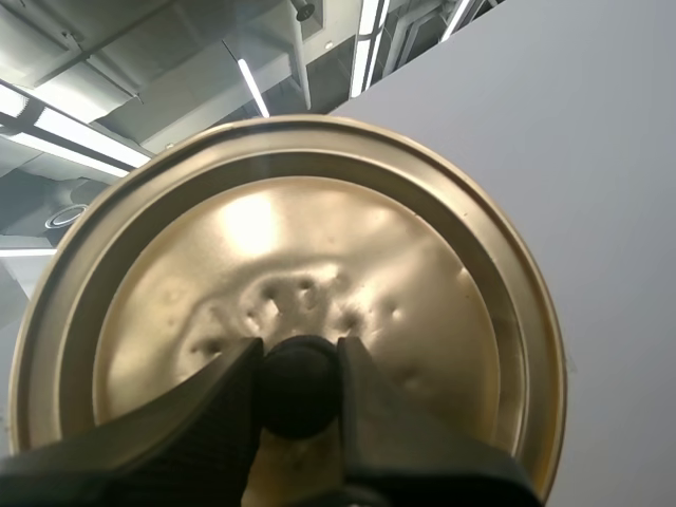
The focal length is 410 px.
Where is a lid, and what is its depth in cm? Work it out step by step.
Pixel: (276, 229)
Edge pixels: (49, 272), (554, 318)
Size in the image = √((554 − 49)² + (318 − 272)²) = 507 px
Real size ≈ 16.1 cm
Distance from the camera = focal length × real size / size in the image = 410 × 16.1 / 507 = 13.0 cm
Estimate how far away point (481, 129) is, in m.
0.420
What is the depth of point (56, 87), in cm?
183.9
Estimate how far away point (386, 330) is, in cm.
13.6
